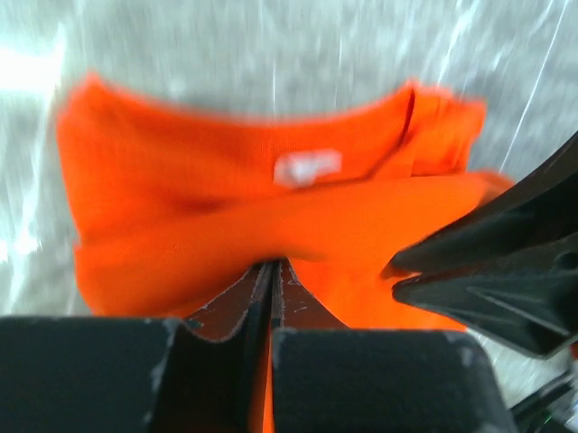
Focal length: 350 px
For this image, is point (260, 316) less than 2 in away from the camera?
Nope.
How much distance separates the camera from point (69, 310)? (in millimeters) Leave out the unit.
146
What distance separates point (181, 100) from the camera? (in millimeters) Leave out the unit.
148
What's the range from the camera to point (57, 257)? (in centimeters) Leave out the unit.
14
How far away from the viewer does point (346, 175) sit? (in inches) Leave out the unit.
8
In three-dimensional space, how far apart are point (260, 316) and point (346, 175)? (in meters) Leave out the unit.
0.12
